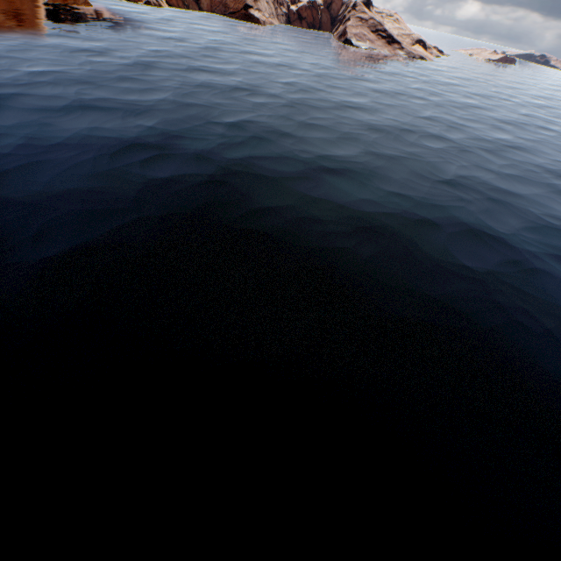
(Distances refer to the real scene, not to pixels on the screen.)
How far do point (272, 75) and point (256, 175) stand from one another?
103ft

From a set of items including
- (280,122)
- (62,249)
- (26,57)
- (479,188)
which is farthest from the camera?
(26,57)

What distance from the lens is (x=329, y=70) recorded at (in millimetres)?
51125

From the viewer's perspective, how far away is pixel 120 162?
703 inches

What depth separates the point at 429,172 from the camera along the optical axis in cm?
2467

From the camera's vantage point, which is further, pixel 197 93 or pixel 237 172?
pixel 197 93

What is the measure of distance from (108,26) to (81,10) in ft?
48.4

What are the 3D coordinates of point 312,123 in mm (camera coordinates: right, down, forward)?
(3319, -16320, 29094)

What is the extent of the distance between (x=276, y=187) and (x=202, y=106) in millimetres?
15691

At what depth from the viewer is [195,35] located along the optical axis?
182ft

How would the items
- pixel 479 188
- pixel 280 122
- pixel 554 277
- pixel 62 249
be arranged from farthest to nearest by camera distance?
pixel 280 122
pixel 479 188
pixel 554 277
pixel 62 249

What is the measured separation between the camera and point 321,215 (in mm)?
17203

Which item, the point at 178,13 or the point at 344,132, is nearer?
the point at 344,132

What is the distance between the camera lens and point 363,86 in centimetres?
4606

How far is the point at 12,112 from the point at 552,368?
35.7 meters

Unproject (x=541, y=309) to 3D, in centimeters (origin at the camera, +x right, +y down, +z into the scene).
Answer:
(1321, 149, 1421)

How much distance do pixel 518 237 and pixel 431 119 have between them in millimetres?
26715

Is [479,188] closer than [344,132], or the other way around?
[479,188]

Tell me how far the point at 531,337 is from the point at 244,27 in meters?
97.6

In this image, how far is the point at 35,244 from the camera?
12.1 metres

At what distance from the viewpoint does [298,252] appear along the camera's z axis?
1447cm

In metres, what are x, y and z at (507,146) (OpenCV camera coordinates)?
(27.72, -16.29, 34.19)

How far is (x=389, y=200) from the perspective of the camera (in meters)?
19.8
